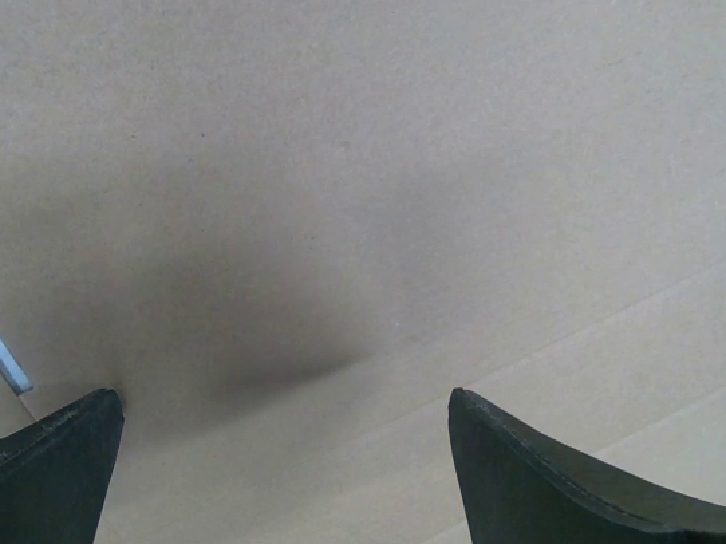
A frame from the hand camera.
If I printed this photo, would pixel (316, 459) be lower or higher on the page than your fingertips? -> In the photo, pixel (316, 459) appears lower than the fingertips.
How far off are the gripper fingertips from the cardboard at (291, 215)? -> The cardboard at (291, 215) lies roughly 48mm from the fingertips.
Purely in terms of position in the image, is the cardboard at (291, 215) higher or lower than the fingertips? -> In the image, the cardboard at (291, 215) appears higher than the fingertips.
